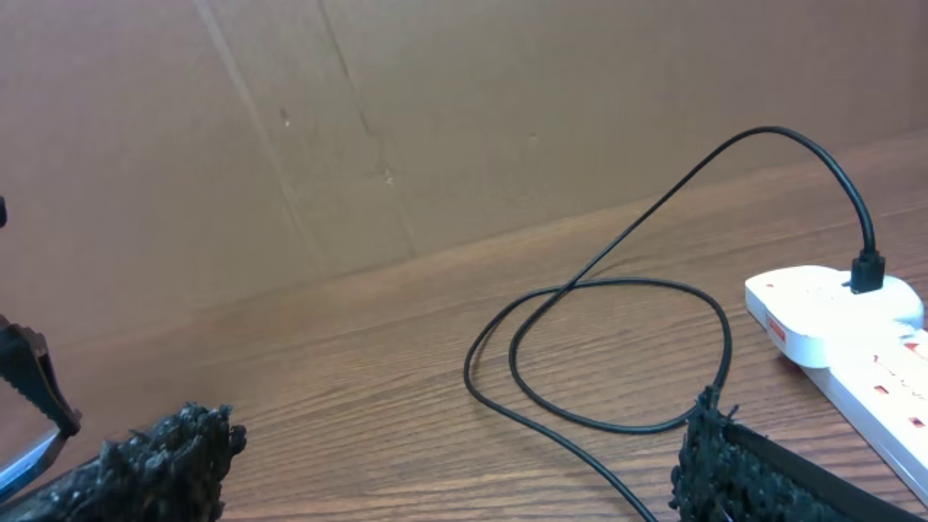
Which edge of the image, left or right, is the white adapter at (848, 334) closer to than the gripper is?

right

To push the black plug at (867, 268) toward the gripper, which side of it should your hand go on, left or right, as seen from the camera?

right

